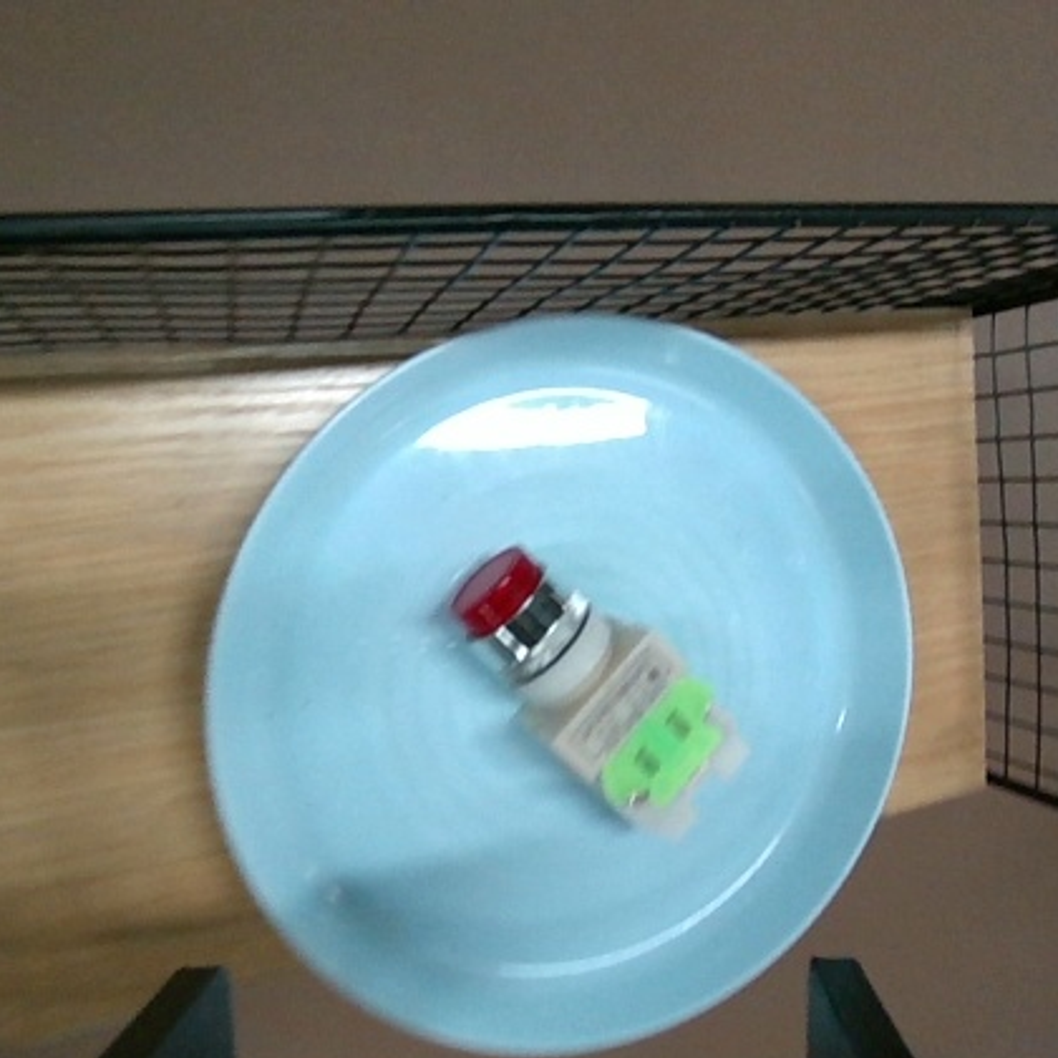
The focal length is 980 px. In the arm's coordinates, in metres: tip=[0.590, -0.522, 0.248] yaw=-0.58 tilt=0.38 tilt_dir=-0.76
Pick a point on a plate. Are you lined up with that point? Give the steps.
Plate: pixel (356, 830)
Where the gripper would land: (419, 815)
Offset right in the picture ≈ -0.016 m
Offset up in the picture ≈ -0.002 m
Picture right, in the arm's axes = (cos(yaw), sin(yaw)) = (cos(-0.58), sin(-0.58)) = (0.836, -0.548)
Picture up, in the arm's axes = (-sin(yaw), cos(yaw)) = (0.548, 0.836)
Move = offset right × picture right + offset up × picture up = -0.016 × (0.836, -0.548) + (-0.002) × (0.548, 0.836) = (-0.014, 0.007) m
New position = tip + move = (0.590, -0.522) + (-0.014, 0.007) = (0.576, -0.515) m
Length of the move = √((-0.014)² + 0.007²) = 0.016 m
Lined up (within 0.02 m)? 0.016 < 0.02, so yes
